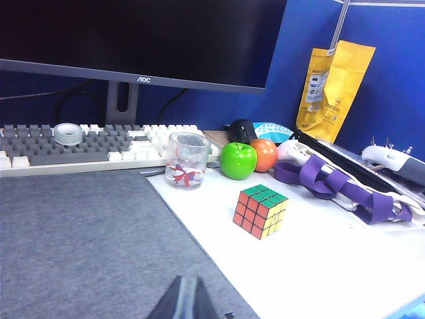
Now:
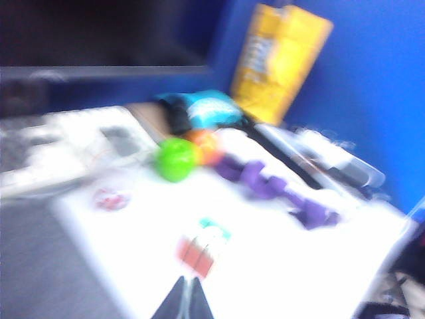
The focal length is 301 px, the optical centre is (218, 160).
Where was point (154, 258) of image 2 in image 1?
[216, 218]
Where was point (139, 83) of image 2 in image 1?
[213, 109]
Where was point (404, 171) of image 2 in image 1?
out of view
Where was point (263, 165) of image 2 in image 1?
[322, 163]
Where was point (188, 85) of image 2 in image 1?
[255, 114]
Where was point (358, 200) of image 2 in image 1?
out of view
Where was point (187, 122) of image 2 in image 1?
[251, 134]
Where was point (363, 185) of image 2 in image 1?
out of view
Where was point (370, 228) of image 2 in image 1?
out of view
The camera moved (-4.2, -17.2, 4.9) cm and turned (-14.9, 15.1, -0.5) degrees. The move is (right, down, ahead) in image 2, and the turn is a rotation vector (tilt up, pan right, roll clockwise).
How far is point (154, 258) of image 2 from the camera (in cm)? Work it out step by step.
Match in image 1: (216, 218)
Lens distortion: small
Without the rotation = (216, 218) rotated by (14.9, -15.1, 0.5) degrees = (135, 139)
Shift in y = 139 - 258 = -119 px
Pixels from centre = 139 - 160 = -21 px
Depth = (focal length × move down - pixels from centre × move ahead) / shift = (301 × (-17.2) - (-21) × 4.9) / (-119) = (-5177.2 - (-102.9)) / (-119) = -5074.3 / (-119) = 42.6 cm
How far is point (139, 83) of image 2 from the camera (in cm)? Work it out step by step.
Match in image 1: (213, 109)
Lens distortion: small
Without the rotation = (213, 109) rotated by (14.9, -15.1, 0.5) degrees = (128, 18)
Shift in y = 18 - 83 = -65 px
Pixels from centre = 18 - 160 = -142 px
Depth = (focal length × move down - pixels from centre × move ahead) / shift = (301 × (-17.2) - (-142) × 4.9) / (-65) = (-5177.2 - (-695.8)) / (-65) = -4481.4 / (-65) = 68.9 cm
